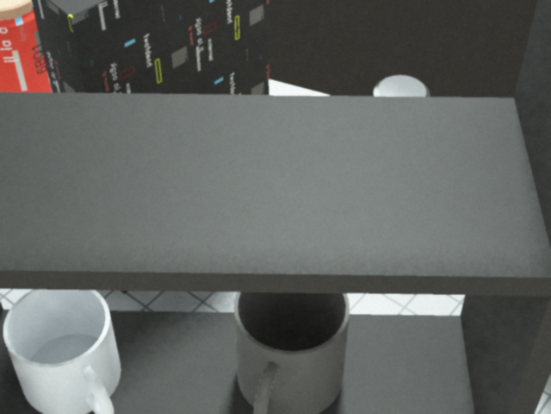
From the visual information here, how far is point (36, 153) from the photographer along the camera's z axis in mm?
616

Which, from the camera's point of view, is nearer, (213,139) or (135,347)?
(213,139)

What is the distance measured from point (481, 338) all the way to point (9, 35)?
0.568 metres

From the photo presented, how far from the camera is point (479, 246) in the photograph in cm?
56.3

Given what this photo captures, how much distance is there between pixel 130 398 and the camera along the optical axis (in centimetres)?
78.5

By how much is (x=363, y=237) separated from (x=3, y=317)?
41.4cm

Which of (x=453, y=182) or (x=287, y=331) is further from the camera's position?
(x=287, y=331)

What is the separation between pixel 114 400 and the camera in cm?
78.4

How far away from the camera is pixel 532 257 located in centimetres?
55.7

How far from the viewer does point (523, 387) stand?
0.633m

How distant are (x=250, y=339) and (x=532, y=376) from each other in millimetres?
210

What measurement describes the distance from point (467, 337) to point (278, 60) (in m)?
0.907

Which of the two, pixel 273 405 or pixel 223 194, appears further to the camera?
pixel 273 405

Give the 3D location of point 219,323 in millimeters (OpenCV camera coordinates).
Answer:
(-50, 104, 838)

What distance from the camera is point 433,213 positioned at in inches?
22.87

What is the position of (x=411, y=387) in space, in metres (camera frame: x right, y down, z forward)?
(0.115, 0.153, 0.793)

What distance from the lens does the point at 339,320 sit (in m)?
0.769
